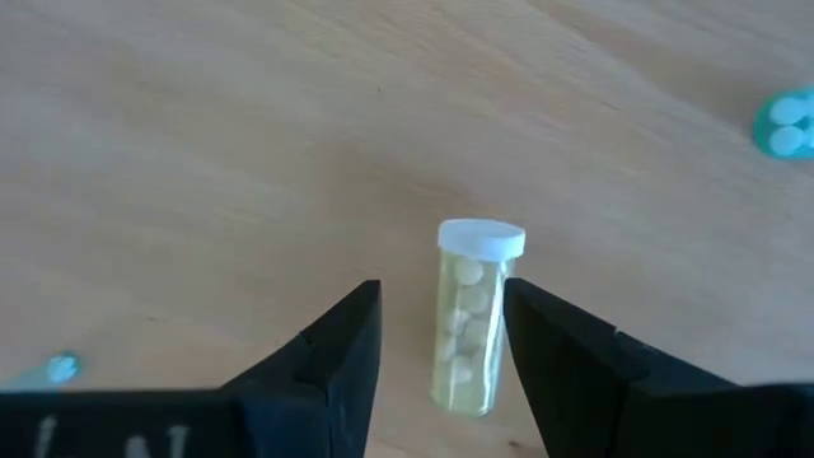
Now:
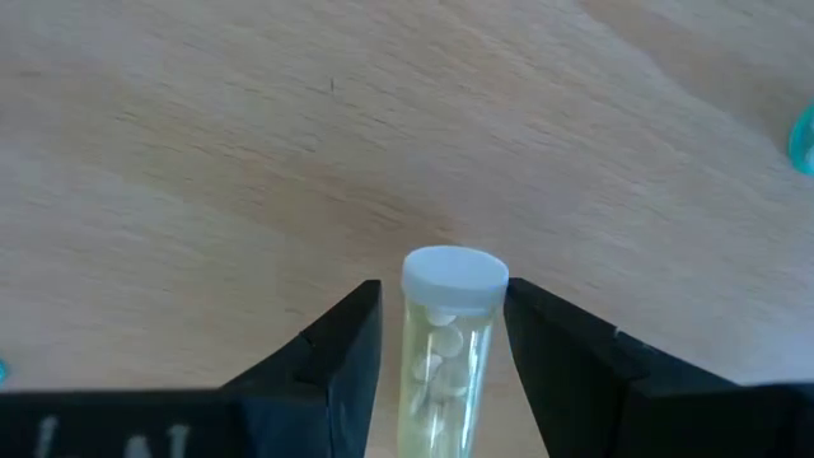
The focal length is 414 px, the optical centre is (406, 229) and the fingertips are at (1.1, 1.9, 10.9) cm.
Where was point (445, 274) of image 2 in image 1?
[473, 238]
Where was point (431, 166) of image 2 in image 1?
[459, 153]
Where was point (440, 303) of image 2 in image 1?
[470, 262]
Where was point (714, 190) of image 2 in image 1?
[694, 172]
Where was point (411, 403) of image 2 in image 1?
[444, 352]
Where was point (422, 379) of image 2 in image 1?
[453, 332]
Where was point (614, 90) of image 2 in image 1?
[603, 92]
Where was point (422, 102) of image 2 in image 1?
[449, 103]
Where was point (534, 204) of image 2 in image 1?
[544, 185]
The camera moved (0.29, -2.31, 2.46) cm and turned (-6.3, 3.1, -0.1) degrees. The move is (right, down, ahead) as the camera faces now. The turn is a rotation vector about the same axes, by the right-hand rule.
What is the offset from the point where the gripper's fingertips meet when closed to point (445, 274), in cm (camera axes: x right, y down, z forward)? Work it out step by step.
Same point in image 1: (473, 238)
Lens distortion: small
Corrected for the turn = (473, 238) rotated by (6.3, -3.1, 0.1) degrees = (450, 193)
Disparity in y = 193 − 274 = -81 px
Pixels from centre = 193 − 229 = -36 px
Depth = (focal length × move down − pixels from centre × move ahead) ÷ disparity = (414 × (-2.31) − (-36) × 2.46) ÷ (-81) = (-956.34 − (-88.56)) ÷ (-81) = -867.78 ÷ (-81) = 10.7 cm
Right of the camera = (x − centre x) × depth ÷ focal length = (445 − 406) × 10.7 ÷ 414 = 1.0 cm
Down from the camera = (y − centre y) × depth ÷ focal length = (274 − 229) × 10.7 ÷ 414 = 1.2 cm
Offset = (right, down, depth) − fingertips = (1.0, 1.2, 10.7) − (1.1, 1.9, 10.9) = (-0.1, -0.7, -0.2) cm
Would the fingertips close on that exact spot? yes
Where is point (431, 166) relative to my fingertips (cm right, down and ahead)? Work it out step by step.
Same point in image 1: (459, 153)
Lens distortion: small
Corrected for the turn = (459, 153) rotated by (6.3, -3.1, 0.1) degrees = (438, 105)
Disparity in y = 105 − 166 = -61 px
Pixels from centre = 105 − 229 = -124 px
Depth = (focal length × move down − pixels from centre × move ahead) ÷ disparity = (414 × (-2.31) − (-124) × 2.46) ÷ (-61) = (-956.34 − (-305.04)) ÷ (-61) = -651.3 ÷ (-61) = 10.7 cm
Right of the camera = (x − centre x) × depth ÷ focal length = (431 − 406) × 10.7 ÷ 414 = 0.6 cm
Down from the camera = (y − centre y) × depth ÷ focal length = (166 − 229) × 10.7 ÷ 414 = -1.6 cm
Offset = (right, down, depth) − fingertips = (0.6, -1.6, 10.7) − (1.1, 1.9, 10.9) = (-0.5, -3.5, -0.2) cm
Would the fingertips close on that exact spot? no
